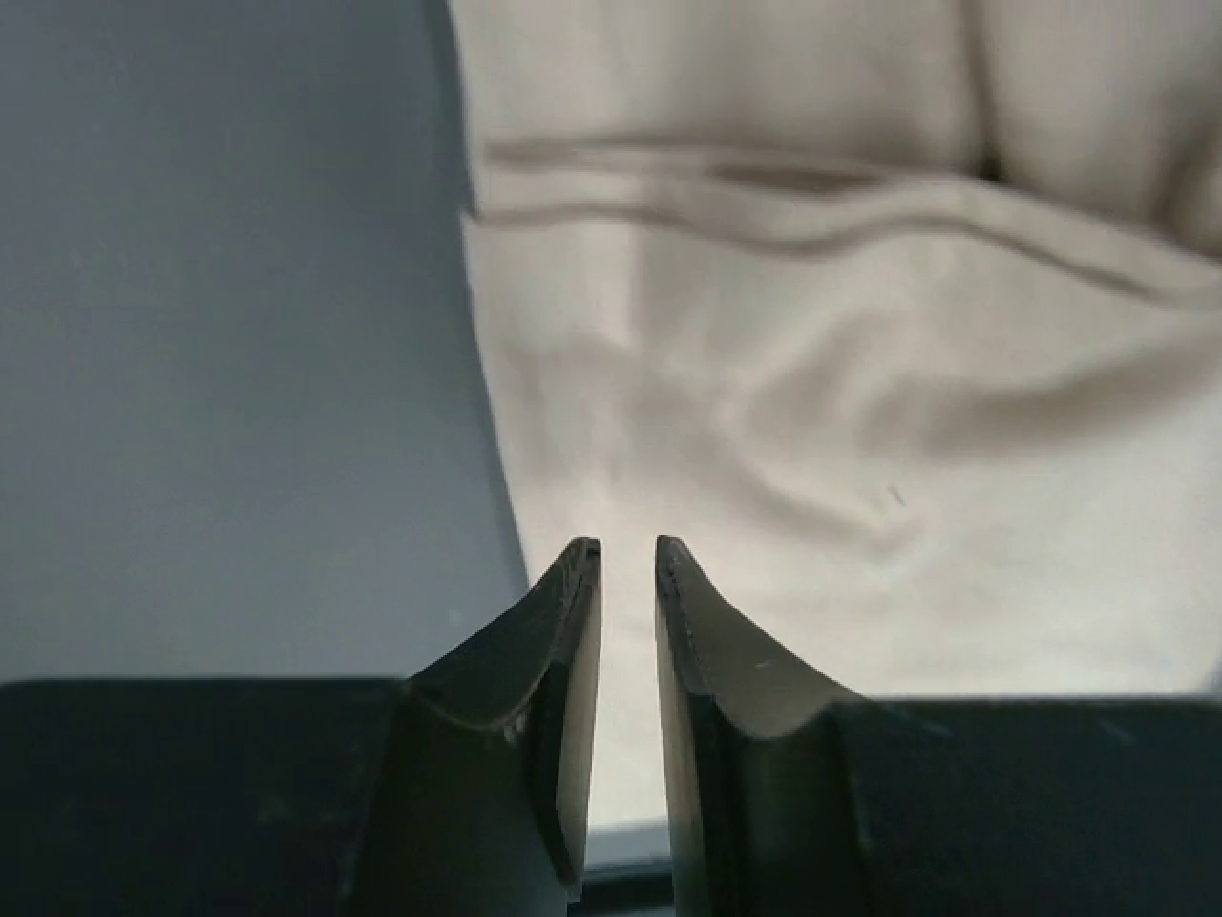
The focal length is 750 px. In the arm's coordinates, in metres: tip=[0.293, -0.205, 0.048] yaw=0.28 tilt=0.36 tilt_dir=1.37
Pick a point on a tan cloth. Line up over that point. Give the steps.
Tan cloth: pixel (913, 400)
Going straight down, the gripper lands at: (600, 458)
Gap right in the picture ~ 0.078 m
Gap up in the picture ~ 0.010 m
Picture right, in the arm's axes = (cos(yaw), sin(yaw)) = (cos(0.28), sin(0.28)) = (0.961, 0.276)
Picture up, in the arm's axes = (-sin(yaw), cos(yaw)) = (-0.276, 0.961)
Move = gap right * picture right + gap up * picture up = 0.078 * (0.961, 0.276) + 0.010 * (-0.276, 0.961) = (0.072, 0.031) m
Target = tip + move = (0.293, -0.205) + (0.072, 0.031) = (0.365, -0.174) m
Distance to move = sqrt(0.072**2 + 0.031**2) = 0.078 m
Already lined up (within 0.02 m)? 0.078 >= 0.02, so no
